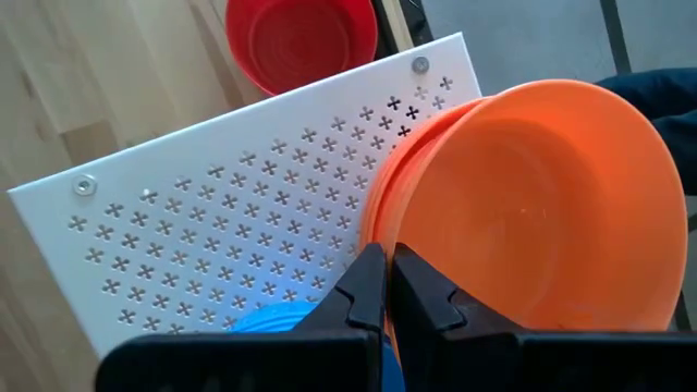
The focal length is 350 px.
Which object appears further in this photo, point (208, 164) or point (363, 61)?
point (363, 61)

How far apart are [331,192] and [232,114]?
6.3cm

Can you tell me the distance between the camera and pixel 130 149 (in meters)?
0.163

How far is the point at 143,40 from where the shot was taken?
29.6 cm

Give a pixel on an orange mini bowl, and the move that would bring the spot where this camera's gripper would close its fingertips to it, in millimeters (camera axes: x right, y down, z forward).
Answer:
[545,207], offset (77, -14, 52)

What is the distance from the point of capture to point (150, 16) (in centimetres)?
29.6

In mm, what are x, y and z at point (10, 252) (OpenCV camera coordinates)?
(-280, 44, 285)

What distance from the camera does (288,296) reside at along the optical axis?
0.187 meters

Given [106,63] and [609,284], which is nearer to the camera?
[609,284]

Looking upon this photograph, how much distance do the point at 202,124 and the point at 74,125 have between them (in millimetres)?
199

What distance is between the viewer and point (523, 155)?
0.153 m

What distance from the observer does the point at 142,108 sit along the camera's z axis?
30.0cm

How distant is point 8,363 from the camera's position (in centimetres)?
29.1

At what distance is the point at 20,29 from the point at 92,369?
285 millimetres

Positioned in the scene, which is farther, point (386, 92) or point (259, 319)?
point (386, 92)

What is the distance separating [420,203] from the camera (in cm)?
14.4

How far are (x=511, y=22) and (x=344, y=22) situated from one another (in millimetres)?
1168

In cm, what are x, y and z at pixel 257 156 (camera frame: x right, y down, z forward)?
(-4.8, -2.1, 17.7)
